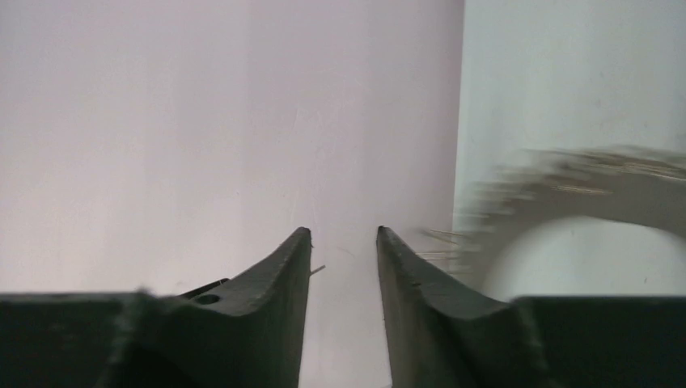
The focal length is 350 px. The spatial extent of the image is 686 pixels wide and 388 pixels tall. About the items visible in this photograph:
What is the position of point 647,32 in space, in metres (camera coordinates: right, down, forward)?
(0.261, -0.141, 0.299)

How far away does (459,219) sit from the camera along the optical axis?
678 mm

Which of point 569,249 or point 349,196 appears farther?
point 349,196

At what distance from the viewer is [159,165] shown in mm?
726

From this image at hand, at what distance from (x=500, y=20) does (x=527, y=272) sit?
39.5 cm

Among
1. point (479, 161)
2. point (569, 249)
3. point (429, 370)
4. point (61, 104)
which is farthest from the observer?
point (61, 104)

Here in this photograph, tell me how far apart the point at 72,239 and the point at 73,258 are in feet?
0.128

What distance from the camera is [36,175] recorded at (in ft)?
2.321

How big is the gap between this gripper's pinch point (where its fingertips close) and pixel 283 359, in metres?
0.070

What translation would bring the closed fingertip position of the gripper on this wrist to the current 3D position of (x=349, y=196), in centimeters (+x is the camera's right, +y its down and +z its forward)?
(0.8, -1.4, 61.7)

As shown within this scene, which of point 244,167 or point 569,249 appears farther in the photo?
point 244,167

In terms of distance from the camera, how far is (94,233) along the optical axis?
721 millimetres

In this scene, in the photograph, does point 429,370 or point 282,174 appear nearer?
point 429,370

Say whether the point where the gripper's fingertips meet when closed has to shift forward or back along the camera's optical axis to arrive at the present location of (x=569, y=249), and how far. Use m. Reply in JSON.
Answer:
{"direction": "forward", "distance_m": 0.229}

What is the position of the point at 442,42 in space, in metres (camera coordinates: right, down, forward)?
(0.214, -0.341, 0.771)

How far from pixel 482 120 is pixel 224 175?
1.709ft

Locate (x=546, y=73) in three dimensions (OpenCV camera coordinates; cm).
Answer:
(25.2, -15.4, 43.3)

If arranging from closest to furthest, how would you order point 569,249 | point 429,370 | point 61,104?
point 429,370
point 569,249
point 61,104

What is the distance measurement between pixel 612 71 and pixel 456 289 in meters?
0.370

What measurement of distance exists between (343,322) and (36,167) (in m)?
0.719

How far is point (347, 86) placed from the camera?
75.6cm

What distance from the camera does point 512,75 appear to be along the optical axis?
0.513 metres

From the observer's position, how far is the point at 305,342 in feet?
2.527

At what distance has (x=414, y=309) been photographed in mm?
75

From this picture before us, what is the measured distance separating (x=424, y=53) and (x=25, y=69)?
0.827 metres

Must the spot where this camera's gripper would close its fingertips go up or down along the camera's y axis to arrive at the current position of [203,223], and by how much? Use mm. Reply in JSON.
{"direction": "down", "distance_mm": 43}

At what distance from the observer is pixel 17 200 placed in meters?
0.707
